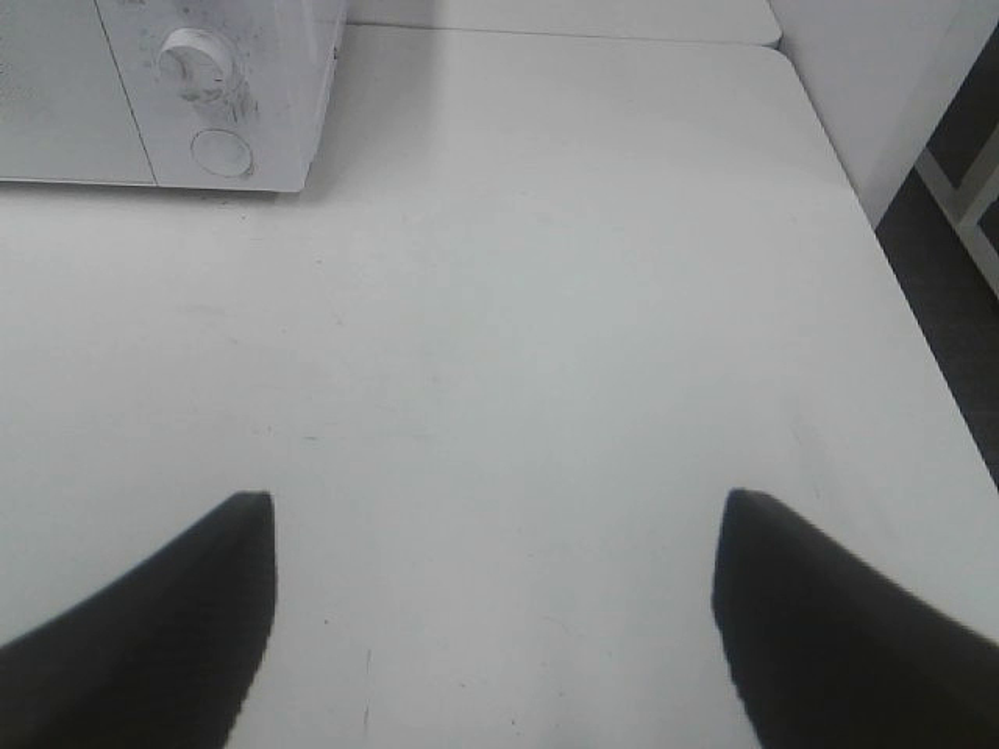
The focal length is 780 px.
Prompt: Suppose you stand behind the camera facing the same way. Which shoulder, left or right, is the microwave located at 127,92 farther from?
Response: Right

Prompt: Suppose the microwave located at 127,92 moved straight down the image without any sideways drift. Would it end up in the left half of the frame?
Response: Yes

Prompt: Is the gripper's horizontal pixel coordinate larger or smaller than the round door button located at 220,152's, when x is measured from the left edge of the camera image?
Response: Larger

